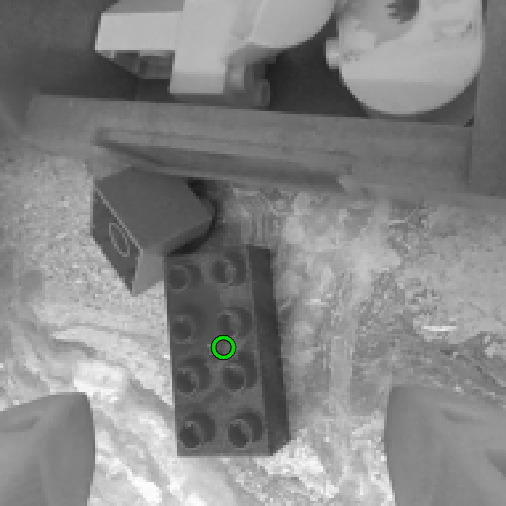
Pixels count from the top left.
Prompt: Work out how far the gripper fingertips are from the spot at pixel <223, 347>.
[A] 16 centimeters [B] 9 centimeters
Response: B

